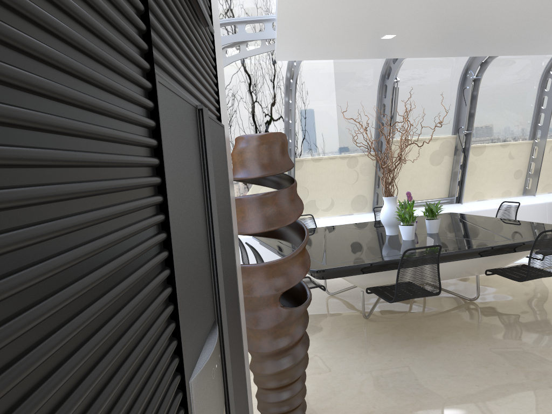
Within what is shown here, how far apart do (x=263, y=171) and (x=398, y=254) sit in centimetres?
210

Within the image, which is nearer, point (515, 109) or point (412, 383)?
point (412, 383)

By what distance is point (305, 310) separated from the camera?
2856mm

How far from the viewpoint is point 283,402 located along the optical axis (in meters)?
2.83

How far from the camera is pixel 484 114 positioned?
8.22m

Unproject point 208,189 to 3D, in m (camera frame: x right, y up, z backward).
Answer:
(-0.18, 0.05, -1.25)

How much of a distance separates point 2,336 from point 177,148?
0.65 metres

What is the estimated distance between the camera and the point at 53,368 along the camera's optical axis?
1.31 feet

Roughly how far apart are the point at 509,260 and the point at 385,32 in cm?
266

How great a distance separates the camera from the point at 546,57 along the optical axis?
795cm

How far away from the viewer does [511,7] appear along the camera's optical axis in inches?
172

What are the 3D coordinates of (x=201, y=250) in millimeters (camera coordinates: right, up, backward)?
(-173, -103, -1119)

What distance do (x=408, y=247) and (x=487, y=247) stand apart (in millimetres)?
695

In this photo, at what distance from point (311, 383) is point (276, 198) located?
1646 mm

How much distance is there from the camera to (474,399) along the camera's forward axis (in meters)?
3.16

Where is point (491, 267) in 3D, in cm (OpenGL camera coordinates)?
(224, -63, -497)

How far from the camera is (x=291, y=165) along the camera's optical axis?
2.78 meters

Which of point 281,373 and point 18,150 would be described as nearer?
point 18,150

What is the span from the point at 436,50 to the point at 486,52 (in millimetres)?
844

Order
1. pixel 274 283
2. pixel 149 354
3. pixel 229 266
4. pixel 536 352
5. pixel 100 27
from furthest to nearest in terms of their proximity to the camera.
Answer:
pixel 536 352 → pixel 274 283 → pixel 229 266 → pixel 149 354 → pixel 100 27

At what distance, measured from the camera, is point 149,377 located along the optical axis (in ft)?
2.17

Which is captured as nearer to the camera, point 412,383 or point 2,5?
point 2,5

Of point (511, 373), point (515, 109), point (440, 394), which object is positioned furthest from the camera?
point (515, 109)
